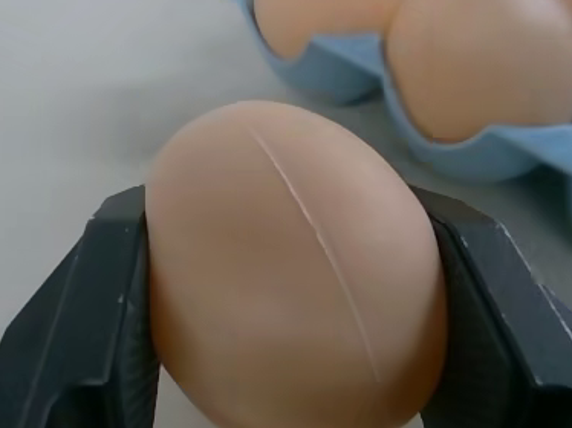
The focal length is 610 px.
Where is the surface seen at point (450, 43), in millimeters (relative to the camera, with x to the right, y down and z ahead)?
(33, -35, 123)

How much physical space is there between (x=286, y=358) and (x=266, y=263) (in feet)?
0.04

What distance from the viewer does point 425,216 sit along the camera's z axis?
8.0 cm

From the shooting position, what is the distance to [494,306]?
0.07m

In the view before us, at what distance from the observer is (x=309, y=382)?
69mm

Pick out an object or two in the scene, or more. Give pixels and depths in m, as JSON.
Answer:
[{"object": "loose egg", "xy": [294, 269], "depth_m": 0.070}]

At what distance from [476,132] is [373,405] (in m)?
0.07

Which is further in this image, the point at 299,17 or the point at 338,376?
the point at 299,17

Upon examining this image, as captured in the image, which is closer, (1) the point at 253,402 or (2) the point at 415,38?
(1) the point at 253,402

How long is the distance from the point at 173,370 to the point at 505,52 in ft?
0.29

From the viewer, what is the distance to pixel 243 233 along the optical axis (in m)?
0.07

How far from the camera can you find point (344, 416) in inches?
2.74

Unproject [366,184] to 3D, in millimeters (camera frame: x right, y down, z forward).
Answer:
(10, -4, 76)

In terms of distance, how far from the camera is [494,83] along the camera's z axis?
122mm

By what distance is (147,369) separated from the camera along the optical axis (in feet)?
0.24

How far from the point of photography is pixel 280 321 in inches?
2.71
